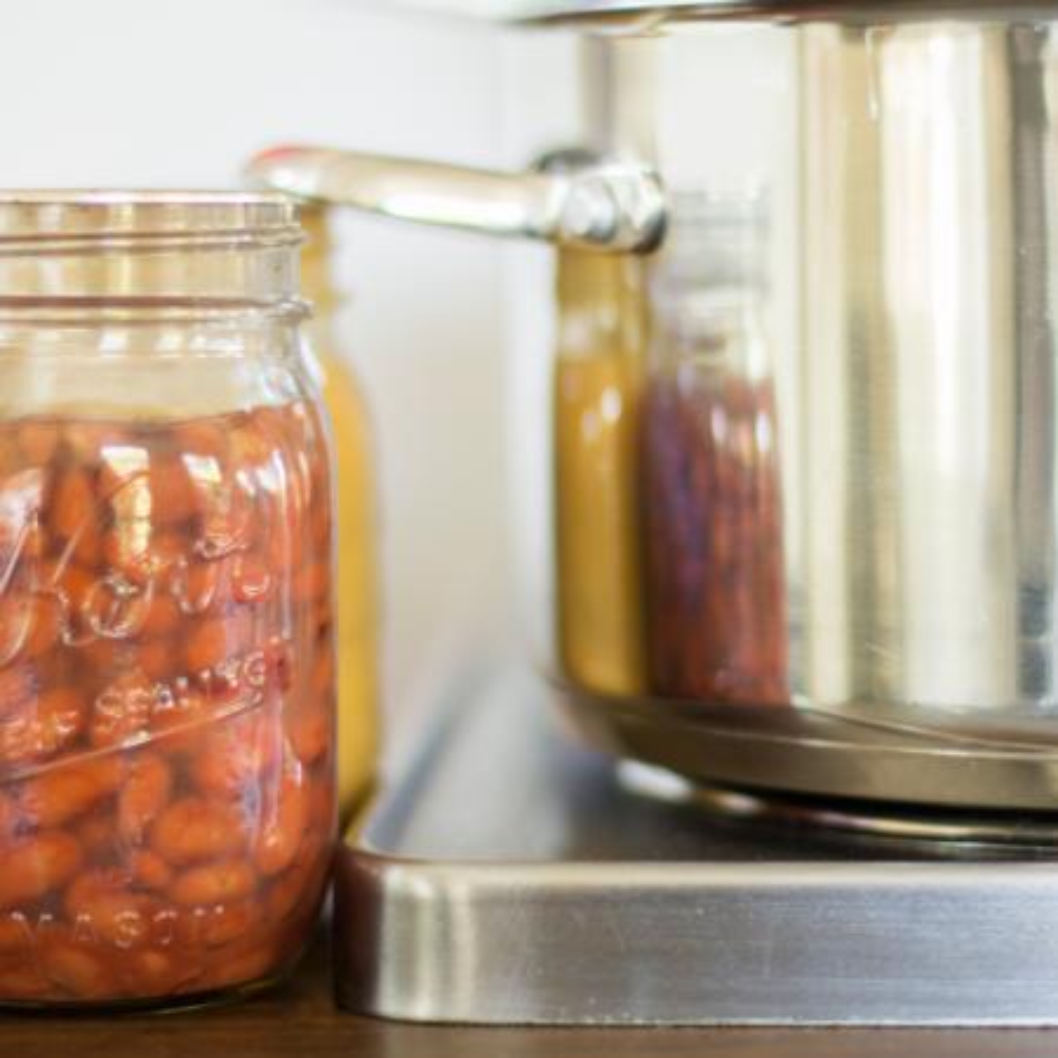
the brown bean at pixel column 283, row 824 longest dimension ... 1.9cm
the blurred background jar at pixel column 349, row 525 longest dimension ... 11.9cm
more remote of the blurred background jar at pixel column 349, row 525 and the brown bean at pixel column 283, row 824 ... The blurred background jar
